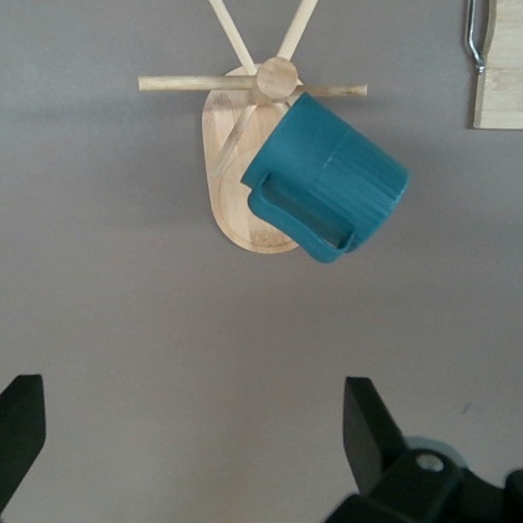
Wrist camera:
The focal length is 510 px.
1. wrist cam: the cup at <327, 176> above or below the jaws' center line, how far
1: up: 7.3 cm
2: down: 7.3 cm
1: up: 7.3 cm
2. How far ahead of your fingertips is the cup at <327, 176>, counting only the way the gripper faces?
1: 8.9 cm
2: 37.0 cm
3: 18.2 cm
3: 18.2 cm
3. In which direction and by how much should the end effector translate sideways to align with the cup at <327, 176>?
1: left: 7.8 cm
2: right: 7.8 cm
2: right: 7.8 cm
